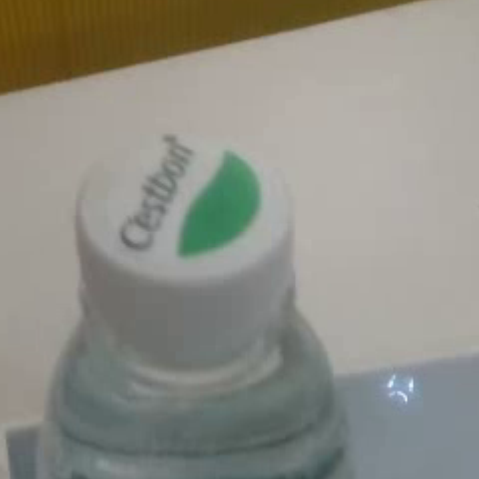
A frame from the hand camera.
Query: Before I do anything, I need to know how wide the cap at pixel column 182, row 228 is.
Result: The cap at pixel column 182, row 228 has a width of 3.0 centimeters.
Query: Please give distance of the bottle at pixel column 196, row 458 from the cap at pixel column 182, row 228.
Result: The segment joining the bottle at pixel column 196, row 458 and the cap at pixel column 182, row 228 has a length of 4.4 centimeters.
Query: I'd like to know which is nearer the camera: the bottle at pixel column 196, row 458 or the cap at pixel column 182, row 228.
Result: Of the bottle at pixel column 196, row 458 and the cap at pixel column 182, row 228, the shallower in depth is the cap.
